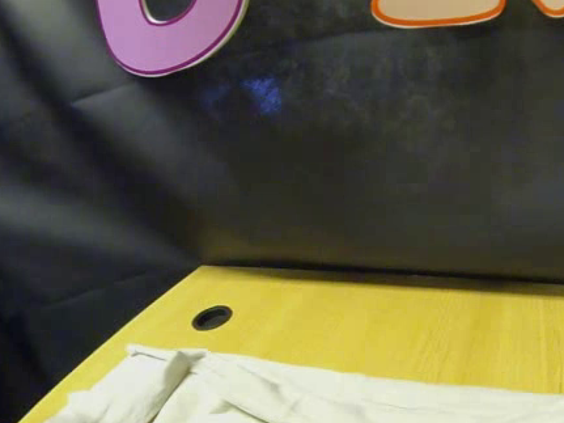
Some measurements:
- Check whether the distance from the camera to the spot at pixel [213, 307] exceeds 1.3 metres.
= No.
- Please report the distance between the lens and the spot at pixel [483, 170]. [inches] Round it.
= 15
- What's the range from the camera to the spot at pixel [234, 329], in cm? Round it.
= 48
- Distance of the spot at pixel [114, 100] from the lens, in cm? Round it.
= 48
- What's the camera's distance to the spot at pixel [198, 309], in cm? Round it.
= 54
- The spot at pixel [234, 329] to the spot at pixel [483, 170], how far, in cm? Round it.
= 34
